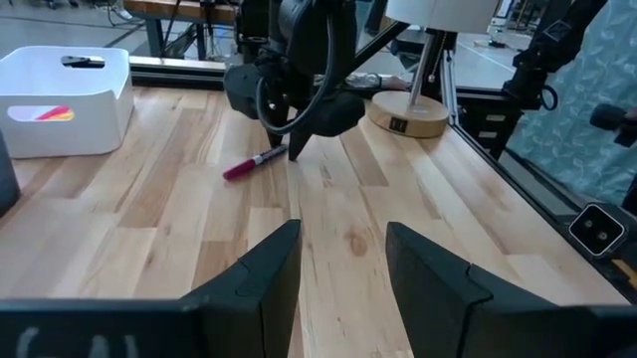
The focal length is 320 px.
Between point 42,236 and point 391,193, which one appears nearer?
point 42,236

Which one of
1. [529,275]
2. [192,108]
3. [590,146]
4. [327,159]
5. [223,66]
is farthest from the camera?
[590,146]

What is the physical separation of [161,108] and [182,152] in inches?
6.00

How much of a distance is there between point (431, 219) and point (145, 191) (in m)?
0.33

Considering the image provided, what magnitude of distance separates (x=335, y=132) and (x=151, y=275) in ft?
0.74

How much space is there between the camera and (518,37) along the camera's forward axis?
4889mm

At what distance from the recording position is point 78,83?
1.625ft

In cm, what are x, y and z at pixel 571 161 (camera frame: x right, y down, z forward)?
(168.6, -13.3, 213.9)

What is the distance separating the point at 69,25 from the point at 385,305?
194.65 inches

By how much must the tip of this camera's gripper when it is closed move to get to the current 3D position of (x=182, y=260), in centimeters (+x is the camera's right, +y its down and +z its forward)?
(-13.4, 5.2, 17.9)

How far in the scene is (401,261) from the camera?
91mm

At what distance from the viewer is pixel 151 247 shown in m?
0.30

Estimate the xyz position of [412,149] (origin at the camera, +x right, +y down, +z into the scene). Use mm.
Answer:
(147, -51, 515)

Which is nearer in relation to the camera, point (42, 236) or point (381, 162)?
point (42, 236)

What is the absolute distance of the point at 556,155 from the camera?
7.308ft

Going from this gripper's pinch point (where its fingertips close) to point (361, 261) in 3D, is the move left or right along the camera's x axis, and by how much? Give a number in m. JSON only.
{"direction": "right", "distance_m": 0.030}

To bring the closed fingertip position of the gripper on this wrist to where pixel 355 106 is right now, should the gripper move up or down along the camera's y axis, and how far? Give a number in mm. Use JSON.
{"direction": "up", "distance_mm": 102}

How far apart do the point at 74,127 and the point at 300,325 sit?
1.135 feet

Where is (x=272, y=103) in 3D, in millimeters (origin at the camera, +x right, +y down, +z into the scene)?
(-52, -83, 345)

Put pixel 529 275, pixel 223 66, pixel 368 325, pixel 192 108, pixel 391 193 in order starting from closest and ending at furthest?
pixel 368 325
pixel 529 275
pixel 391 193
pixel 192 108
pixel 223 66

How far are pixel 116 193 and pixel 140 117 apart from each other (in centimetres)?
19.5

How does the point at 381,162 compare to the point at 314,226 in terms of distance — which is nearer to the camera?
the point at 314,226

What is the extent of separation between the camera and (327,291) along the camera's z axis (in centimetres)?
28.0

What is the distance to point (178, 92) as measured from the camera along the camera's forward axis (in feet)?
1.94

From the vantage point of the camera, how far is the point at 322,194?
1.286 feet

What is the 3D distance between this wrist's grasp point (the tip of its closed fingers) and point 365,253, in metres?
0.22

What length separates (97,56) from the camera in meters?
0.51
